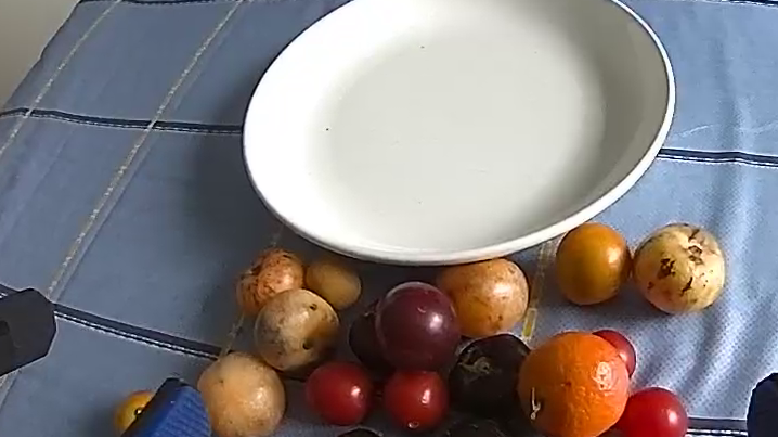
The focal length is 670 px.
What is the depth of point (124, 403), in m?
0.32
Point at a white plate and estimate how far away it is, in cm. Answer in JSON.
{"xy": [458, 117], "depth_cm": 41.0}
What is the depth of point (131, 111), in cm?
48.1
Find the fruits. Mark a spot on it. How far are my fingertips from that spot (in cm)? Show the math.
Where the fingertips would meet: at (489, 378), depth ≈ 12.9 cm
Fruits: at (469, 367), depth ≈ 29.2 cm
Ahead = object depth − fingertip depth = 29.2 − 12.9 = 16.3 cm
Right of the fingertips ≈ -0.7 cm
Down from the fingertips ≈ 4.1 cm
Total distance = √(ahead² + right² + down²) = √(16.3² + (-0.7)² + 4.1²) = 16.8 cm
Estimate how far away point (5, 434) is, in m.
0.31
